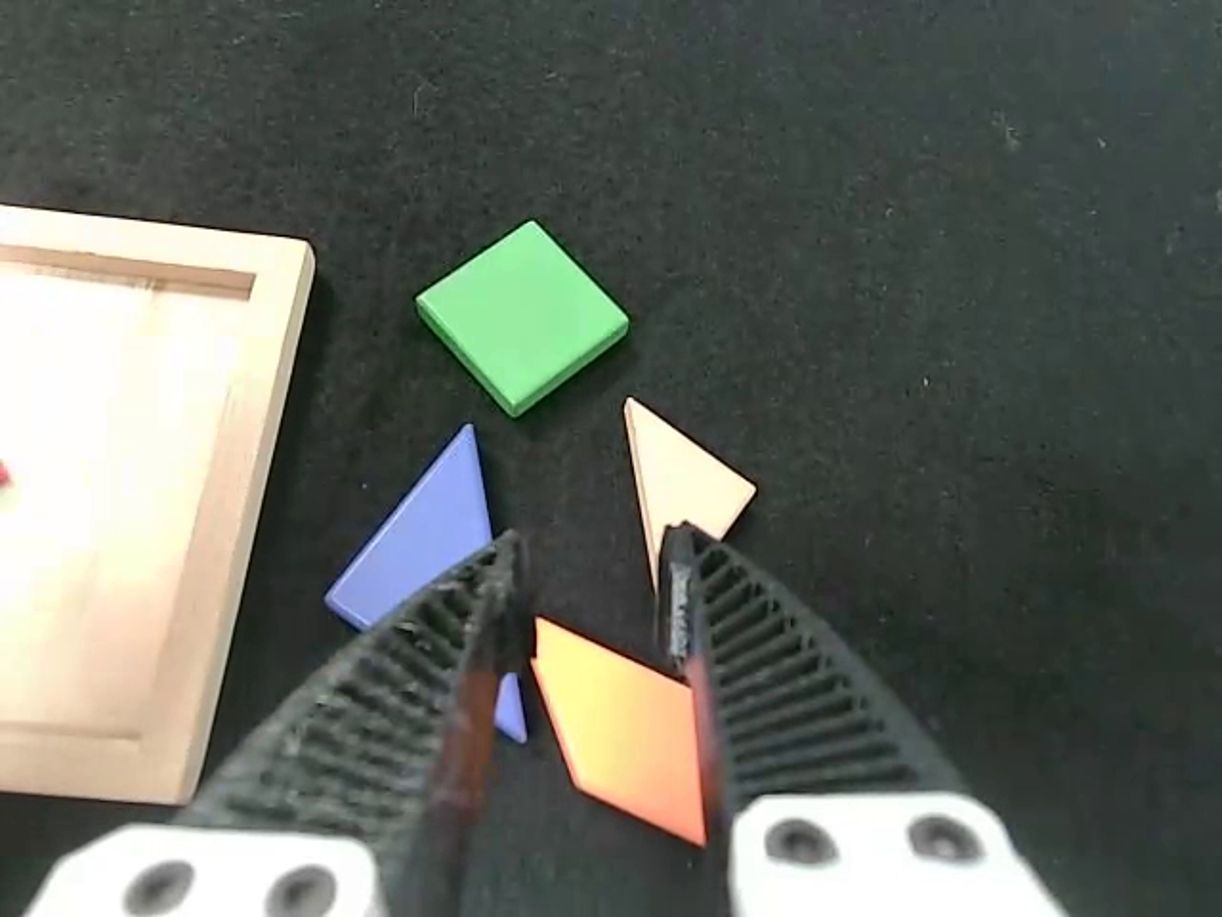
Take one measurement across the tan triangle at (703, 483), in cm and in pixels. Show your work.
True size: about 2.3 cm
Endpoints: (639, 494), (741, 477)
Size in pixels = sqrt((741 - 639)^2 + (494 - 477)^2) = 103 px
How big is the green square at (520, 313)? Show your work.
True size: about 3.6 cm
Endpoints: (473, 260), (575, 374)
Size in pixels = sqrt((575 - 473)^2 + (374 - 260)^2) = 153 px
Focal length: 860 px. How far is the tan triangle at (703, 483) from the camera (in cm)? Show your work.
Distance from the camera = focal length * true size / size in pixels = 860 * 2.3 / 103 = 19.2 cm
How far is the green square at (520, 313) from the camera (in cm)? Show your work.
Distance from the camera = focal length * true size / size in pixels = 860 * 3.6 / 153 = 20.2 cm
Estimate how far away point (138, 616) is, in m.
0.17
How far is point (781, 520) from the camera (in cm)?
19.5
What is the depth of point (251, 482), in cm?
17.9
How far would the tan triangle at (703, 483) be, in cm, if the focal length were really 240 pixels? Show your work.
Distance from the camera = focal length * true size / size in pixels = 240 * 2.3 / 103 = 5.4 cm
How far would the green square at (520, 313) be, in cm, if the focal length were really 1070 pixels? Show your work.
Distance from the camera = focal length * true size / size in pixels = 1070 * 3.6 / 153 = 25.2 cm
